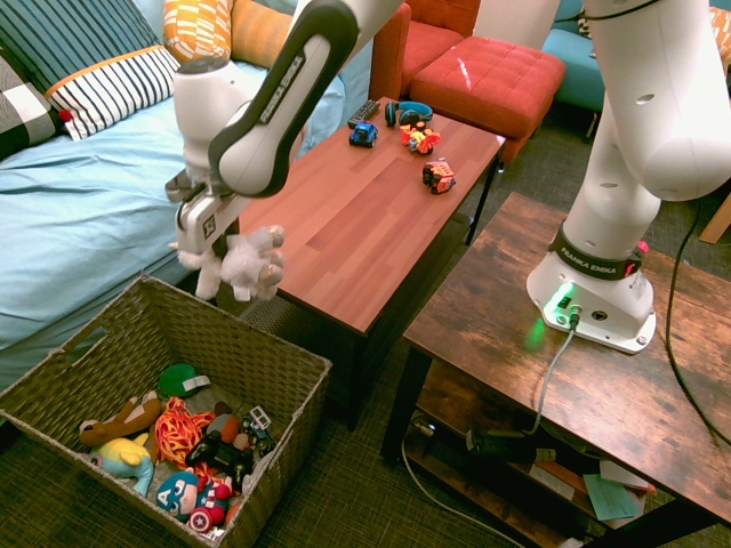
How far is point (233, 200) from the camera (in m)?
0.72
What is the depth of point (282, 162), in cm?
53.8
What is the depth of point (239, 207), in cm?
74.7
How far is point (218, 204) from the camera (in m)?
0.68
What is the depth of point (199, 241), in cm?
66.1
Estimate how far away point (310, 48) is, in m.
0.47
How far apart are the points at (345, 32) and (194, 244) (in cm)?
36.4
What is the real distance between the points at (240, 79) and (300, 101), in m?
0.14
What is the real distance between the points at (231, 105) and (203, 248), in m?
0.21
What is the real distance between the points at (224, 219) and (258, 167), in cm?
20.8
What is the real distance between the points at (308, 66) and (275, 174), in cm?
12.9
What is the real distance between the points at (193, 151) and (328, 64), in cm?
25.1
